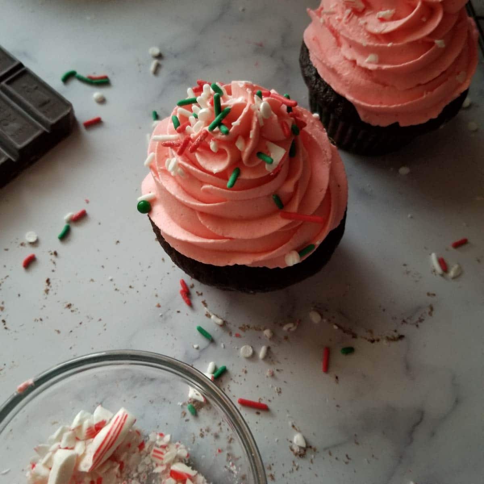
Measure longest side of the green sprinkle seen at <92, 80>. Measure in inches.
I'd say 0.6 in.

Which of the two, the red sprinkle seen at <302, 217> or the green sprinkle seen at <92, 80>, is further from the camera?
the green sprinkle

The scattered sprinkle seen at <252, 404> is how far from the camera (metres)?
Approximately 0.266 m.

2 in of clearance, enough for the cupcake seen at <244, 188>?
No.

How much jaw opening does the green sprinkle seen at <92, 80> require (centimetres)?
Best guess: 0.2 cm.

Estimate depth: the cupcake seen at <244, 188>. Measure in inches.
Roughly 9.4 in from the viewpoint.

